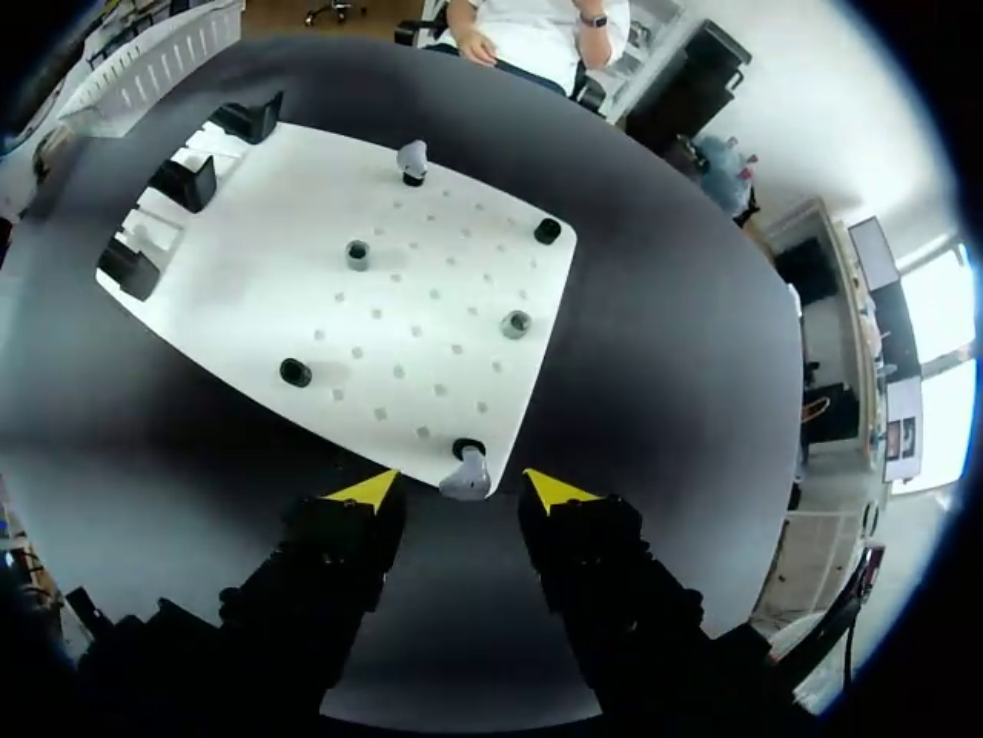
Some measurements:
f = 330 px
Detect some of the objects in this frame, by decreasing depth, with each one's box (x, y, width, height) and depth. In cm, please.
gray plastic knob: [501, 311, 30, 29]; 14.9 cm
white pegboard: [97, 123, 479, 364]; 14.3 cm
gray plastic knob: [346, 240, 24, 32]; 13.6 cm
gray plastic knob: [438, 446, 54, 55]; 10.5 cm

